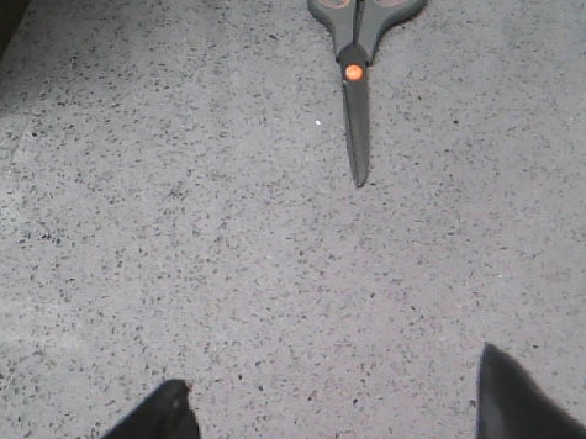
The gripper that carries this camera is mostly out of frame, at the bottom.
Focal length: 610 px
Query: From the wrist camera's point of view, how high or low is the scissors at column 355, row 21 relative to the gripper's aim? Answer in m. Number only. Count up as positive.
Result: +0.073
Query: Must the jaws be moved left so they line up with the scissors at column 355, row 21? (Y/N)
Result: N
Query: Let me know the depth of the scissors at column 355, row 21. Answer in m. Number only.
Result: 0.392
